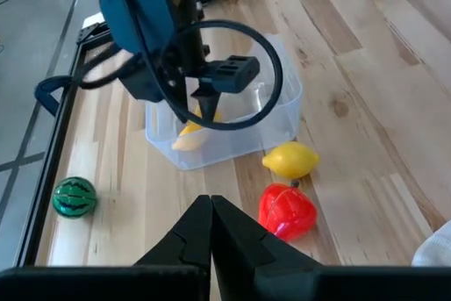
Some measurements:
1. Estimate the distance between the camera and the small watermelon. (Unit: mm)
401
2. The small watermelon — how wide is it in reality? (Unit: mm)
59
